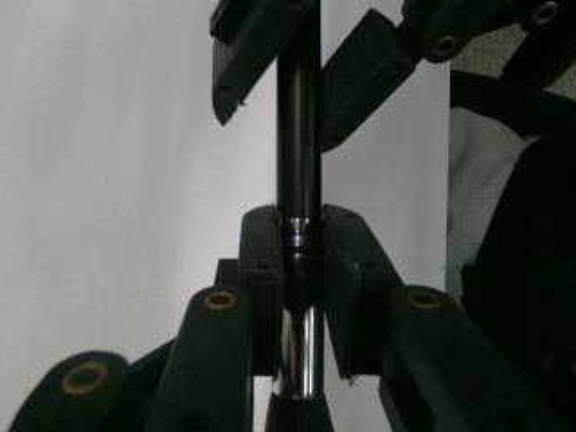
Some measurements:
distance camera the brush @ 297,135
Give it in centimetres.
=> 8.8 cm.
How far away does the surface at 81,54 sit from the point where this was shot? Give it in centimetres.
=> Its depth is about 21.1 cm.
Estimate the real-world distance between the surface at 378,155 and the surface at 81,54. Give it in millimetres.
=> About 176 mm.
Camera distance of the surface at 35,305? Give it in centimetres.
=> 17.9 cm, roughly.
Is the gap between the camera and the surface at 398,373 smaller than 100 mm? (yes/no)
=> yes
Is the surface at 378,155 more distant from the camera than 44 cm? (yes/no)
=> no
